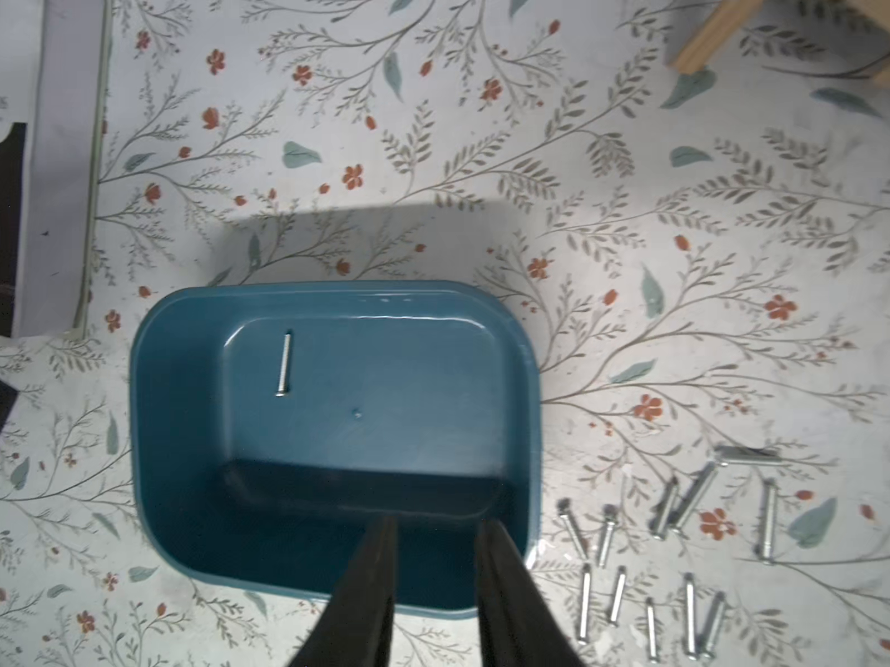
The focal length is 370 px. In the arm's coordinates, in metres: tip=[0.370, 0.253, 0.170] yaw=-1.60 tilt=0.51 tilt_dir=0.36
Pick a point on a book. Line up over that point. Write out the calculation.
Book: at (11, 56)
Spot straight below the gripper: (490, 407)
Error right in the image ≈ -0.353 m
Error up in the image ≈ 0.238 m
Image right, in the arm's axes = (cos(yaw), sin(yaw)) = (cos(-1.60), sin(-1.60)) = (-0.029, -1.000)
Image up, in the arm's axes = (-sin(yaw), cos(yaw)) = (1.000, -0.029)
Move = error right × image right + error up × image up = -0.353 × (-0.029, -1.000) + 0.238 × (1.000, -0.029) = (0.248, 0.346) m
Target = tip + move = (0.370, 0.253) + (0.248, 0.346) = (0.618, 0.599) m
Distance to move = √(0.248² + 0.346²) = 0.426 m
Already lined up (within 0.02 m)? 0.426 ≥ 0.02, so no
